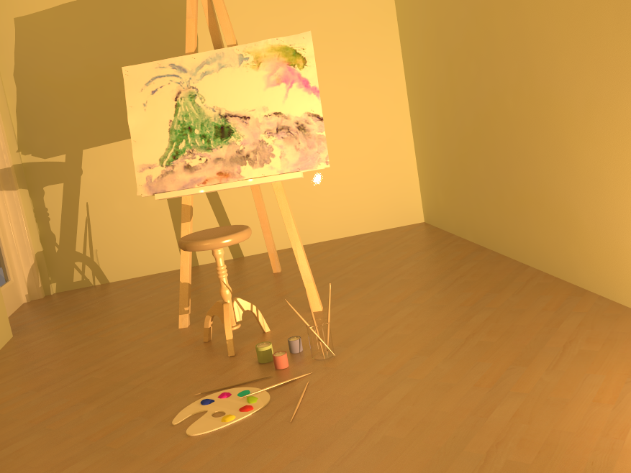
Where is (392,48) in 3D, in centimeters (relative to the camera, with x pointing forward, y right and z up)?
(501, 60, 148)

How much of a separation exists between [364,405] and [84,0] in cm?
378

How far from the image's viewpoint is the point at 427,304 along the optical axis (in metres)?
3.21

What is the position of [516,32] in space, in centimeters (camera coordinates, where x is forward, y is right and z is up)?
(322, 101, 102)

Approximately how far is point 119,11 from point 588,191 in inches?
138

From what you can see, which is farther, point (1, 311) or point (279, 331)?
point (1, 311)

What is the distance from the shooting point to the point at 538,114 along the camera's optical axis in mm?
3167

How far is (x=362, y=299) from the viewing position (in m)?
3.46

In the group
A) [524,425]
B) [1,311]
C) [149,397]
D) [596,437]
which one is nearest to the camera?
[596,437]

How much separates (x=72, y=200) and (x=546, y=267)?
3397 mm

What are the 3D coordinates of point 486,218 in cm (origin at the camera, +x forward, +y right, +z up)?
(404, 107, 11)

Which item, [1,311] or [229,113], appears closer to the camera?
[229,113]

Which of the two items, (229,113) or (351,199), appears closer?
(229,113)

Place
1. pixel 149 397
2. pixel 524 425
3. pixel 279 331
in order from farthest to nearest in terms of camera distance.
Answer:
pixel 279 331, pixel 149 397, pixel 524 425

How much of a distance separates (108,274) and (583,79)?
12.0 feet

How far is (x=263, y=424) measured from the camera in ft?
7.27

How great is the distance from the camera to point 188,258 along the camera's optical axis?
3455 millimetres

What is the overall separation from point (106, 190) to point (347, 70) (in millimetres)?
2086

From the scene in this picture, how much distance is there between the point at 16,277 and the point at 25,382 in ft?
6.13

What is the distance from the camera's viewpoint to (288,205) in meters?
3.38

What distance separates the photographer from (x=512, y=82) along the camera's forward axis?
11.0 ft

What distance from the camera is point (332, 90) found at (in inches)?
196

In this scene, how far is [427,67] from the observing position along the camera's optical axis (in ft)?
14.9
